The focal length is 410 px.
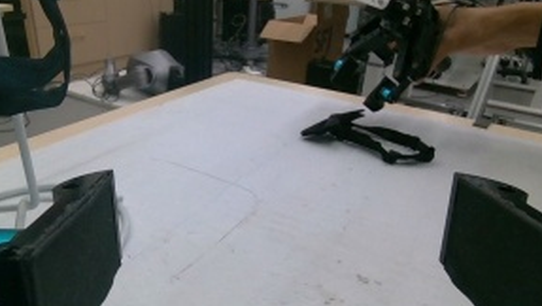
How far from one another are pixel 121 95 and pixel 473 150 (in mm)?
2336

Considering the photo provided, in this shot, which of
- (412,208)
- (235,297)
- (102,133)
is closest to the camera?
(235,297)

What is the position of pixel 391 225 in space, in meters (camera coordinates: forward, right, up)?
(0.334, 0.096, -0.059)

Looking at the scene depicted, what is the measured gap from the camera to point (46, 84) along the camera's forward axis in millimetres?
161

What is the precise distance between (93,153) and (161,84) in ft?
7.048

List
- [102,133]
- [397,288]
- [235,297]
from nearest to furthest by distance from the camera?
[235,297] → [397,288] → [102,133]

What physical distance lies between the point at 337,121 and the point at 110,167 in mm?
258

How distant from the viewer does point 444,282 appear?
0.277 metres

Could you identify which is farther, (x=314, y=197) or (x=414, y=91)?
(x=414, y=91)

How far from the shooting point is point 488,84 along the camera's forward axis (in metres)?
2.079

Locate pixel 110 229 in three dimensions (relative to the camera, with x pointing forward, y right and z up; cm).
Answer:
(8.7, -3.5, -1.7)

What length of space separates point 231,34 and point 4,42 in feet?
12.182

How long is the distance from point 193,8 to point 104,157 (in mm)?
1165

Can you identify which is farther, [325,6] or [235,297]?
[325,6]

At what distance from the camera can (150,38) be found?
11.108 ft

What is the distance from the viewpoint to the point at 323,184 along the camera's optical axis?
389 mm

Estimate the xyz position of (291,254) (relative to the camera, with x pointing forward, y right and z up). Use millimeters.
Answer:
(289, 14, -71)

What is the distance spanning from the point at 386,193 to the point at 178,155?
0.679 feet

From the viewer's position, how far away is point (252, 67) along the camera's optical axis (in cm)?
341.0

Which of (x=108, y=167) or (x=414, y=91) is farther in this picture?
(x=414, y=91)

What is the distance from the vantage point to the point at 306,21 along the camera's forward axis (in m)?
2.416

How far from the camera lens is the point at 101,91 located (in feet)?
8.406

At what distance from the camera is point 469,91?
315.6cm
